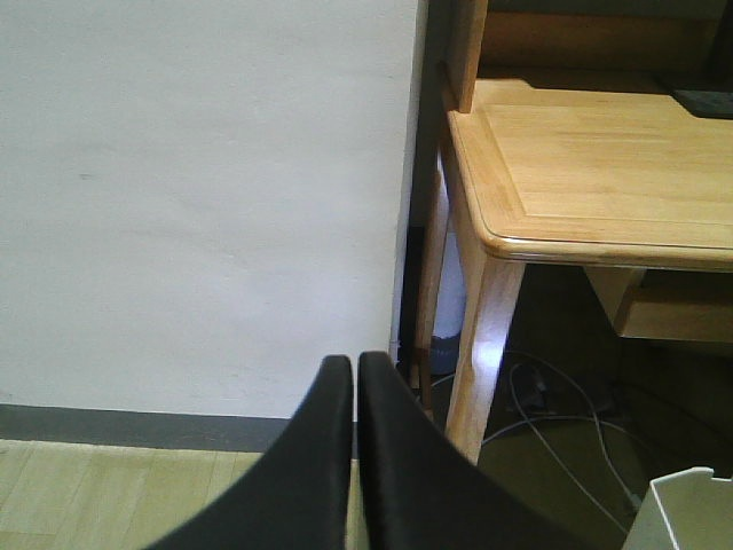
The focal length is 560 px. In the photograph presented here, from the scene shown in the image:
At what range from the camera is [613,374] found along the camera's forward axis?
1.386 m

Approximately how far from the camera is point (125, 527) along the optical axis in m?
1.025

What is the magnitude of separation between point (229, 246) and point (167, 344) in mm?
251

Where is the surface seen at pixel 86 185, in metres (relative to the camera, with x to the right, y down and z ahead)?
(-0.385, -0.094, 0.821)

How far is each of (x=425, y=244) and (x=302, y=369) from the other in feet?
1.107

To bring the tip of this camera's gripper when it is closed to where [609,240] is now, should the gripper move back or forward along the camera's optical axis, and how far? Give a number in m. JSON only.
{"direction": "forward", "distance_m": 0.379}

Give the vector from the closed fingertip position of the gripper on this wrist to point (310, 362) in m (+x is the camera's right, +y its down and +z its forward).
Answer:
(-0.078, 0.171, 0.891)

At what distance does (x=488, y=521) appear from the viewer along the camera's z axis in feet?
0.205

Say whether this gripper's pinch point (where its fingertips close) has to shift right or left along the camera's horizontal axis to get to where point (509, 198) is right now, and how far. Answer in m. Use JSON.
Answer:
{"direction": "right", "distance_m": 0.151}

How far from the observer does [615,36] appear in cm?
88.0

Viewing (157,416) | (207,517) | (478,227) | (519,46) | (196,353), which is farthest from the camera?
(157,416)

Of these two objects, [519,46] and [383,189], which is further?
[519,46]

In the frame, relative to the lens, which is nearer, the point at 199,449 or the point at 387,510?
the point at 387,510

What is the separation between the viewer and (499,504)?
2.62 inches

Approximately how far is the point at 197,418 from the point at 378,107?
71.7 cm

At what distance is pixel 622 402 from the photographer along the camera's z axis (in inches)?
51.85

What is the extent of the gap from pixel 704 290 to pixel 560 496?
73.7 cm

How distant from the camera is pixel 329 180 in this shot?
2.626 feet

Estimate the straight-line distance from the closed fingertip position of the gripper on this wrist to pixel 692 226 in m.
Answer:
0.506

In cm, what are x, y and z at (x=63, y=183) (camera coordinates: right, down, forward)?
(-41.9, -9.6, 82.3)

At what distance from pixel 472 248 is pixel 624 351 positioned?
107.8cm

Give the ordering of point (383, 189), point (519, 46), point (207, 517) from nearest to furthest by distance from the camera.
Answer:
point (207, 517), point (383, 189), point (519, 46)

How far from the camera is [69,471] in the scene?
43.89 inches

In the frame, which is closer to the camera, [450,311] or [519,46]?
[519,46]

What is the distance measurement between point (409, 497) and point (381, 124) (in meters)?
0.709

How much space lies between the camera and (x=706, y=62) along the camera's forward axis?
0.860 metres

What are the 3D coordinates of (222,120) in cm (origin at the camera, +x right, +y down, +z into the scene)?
(-17.5, -17.2, 75.6)
